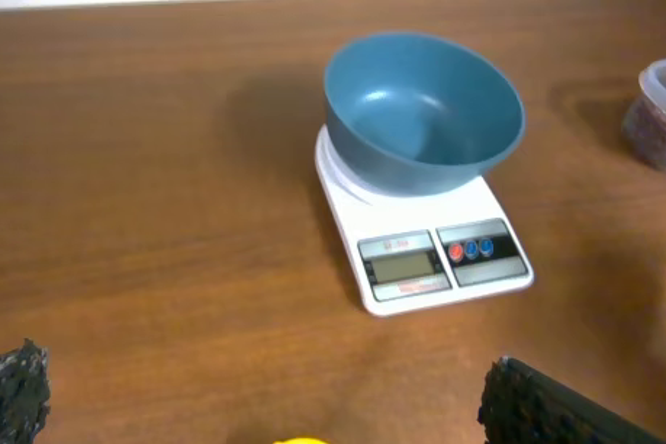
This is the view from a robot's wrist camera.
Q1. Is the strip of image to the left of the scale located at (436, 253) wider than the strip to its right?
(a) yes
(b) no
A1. (a)

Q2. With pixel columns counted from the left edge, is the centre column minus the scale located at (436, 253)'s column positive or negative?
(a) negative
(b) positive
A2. (a)

